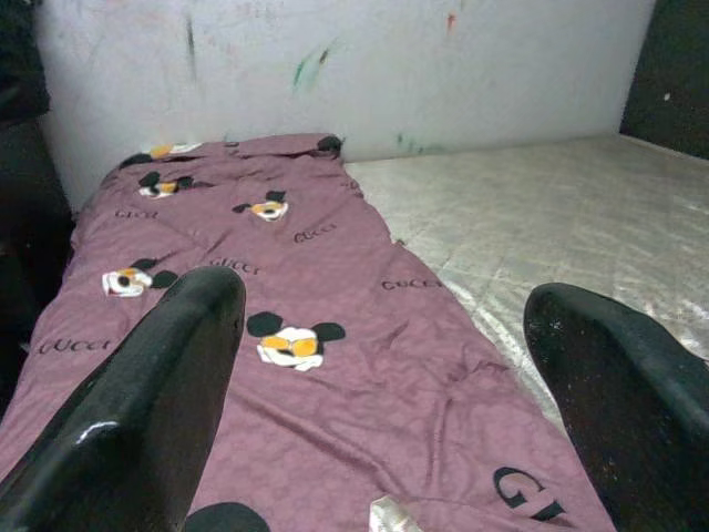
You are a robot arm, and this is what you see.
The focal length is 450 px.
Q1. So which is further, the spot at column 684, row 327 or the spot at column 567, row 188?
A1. The spot at column 567, row 188, it's more distant.

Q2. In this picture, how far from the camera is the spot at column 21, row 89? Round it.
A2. Maybe 83 cm.

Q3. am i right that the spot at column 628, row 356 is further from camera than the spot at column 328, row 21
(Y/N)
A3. N

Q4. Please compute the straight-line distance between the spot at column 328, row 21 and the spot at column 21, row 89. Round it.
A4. Straight line: 72 cm.

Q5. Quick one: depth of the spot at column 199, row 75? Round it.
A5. Maybe 116 cm.

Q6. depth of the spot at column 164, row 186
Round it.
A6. Maybe 107 cm.

